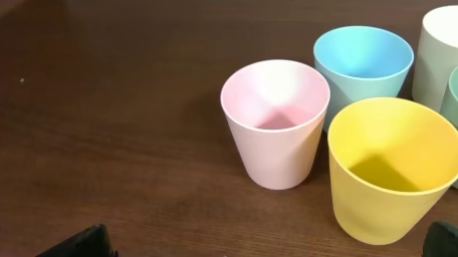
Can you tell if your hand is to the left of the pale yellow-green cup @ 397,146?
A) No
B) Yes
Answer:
B
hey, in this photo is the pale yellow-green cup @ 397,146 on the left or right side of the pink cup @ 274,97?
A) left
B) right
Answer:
B
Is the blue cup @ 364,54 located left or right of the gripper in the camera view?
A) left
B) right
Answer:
B
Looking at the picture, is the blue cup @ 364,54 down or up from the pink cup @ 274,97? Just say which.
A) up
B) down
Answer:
A
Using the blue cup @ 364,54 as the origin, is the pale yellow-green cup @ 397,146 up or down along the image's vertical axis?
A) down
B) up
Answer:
A
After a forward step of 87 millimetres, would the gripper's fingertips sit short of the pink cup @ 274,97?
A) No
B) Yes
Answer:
B
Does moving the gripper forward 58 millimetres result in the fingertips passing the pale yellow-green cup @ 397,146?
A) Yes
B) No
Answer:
B
